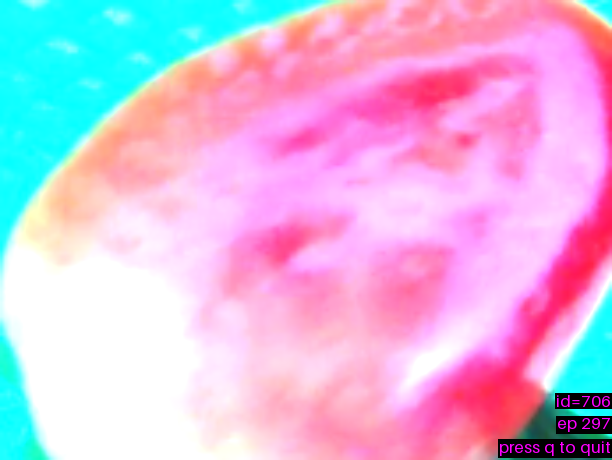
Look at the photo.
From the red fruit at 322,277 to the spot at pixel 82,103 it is 0.040 m.
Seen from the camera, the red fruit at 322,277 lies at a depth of 0.072 m.
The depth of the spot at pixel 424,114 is 0.073 m.
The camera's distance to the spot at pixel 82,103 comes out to 0.088 m.
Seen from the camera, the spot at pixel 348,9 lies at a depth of 0.080 m.
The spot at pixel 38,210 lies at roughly 0.080 m from the camera.
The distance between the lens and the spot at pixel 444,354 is 0.071 m.
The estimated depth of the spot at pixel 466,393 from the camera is 0.072 m.
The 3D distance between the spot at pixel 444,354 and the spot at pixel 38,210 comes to 0.048 m.
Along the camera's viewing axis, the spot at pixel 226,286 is 0.073 m out.
